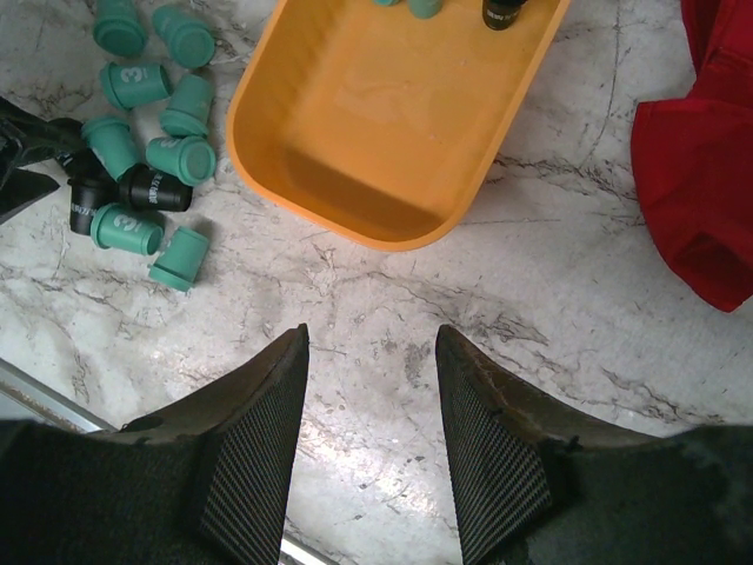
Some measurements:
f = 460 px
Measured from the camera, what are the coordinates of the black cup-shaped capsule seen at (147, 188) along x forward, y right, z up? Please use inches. (13.2, -6.7, 2.8)
